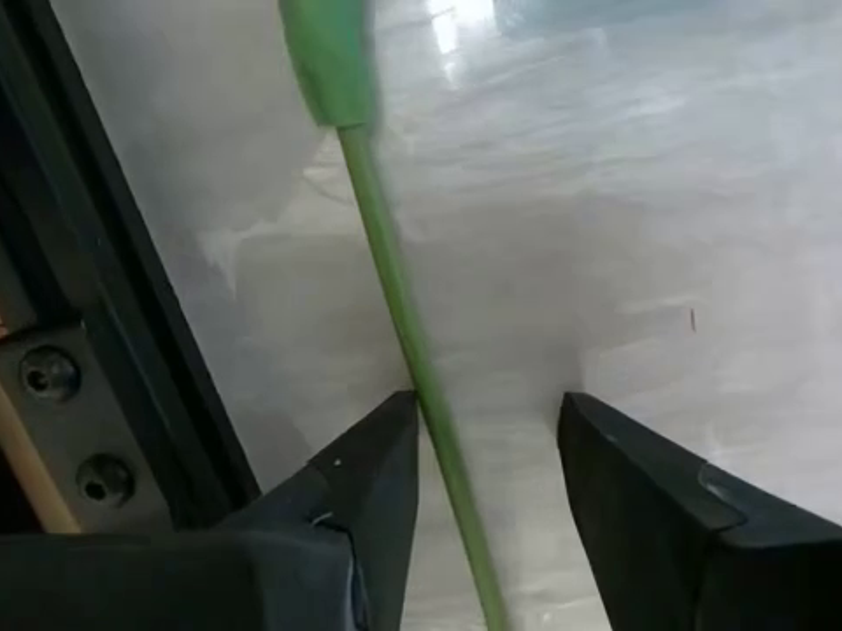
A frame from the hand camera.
The black frame rail at pixel (134,351) sits 8.9 cm from the camera.
Aiming the end effector at the black frame rail at pixel (134,351) requires, in the camera image, a move up.
With respect to the fingers, the black frame rail at pixel (134,351) is located on the left.
